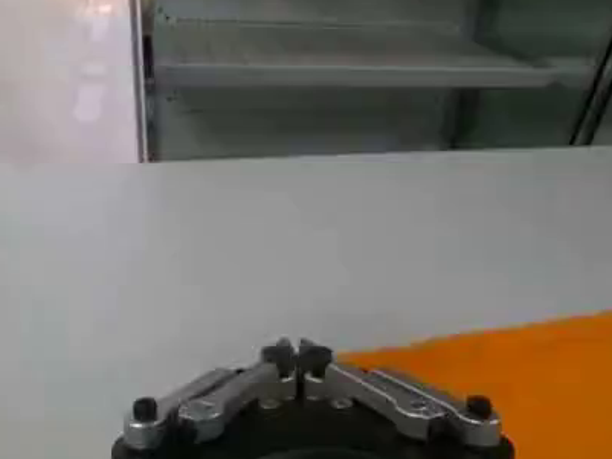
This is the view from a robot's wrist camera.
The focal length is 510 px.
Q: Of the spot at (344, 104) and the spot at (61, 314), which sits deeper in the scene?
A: The spot at (344, 104).
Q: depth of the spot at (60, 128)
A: ~1.45 meters.
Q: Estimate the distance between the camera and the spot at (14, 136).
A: ~1.43 meters.
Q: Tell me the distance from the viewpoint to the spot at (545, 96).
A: ~1.25 meters.
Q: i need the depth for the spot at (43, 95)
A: ~1.39 meters.
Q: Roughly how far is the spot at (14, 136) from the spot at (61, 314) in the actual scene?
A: ~1.42 meters.
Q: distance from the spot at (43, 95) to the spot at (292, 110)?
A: ~0.72 meters.
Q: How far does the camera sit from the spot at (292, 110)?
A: ~1.38 meters.
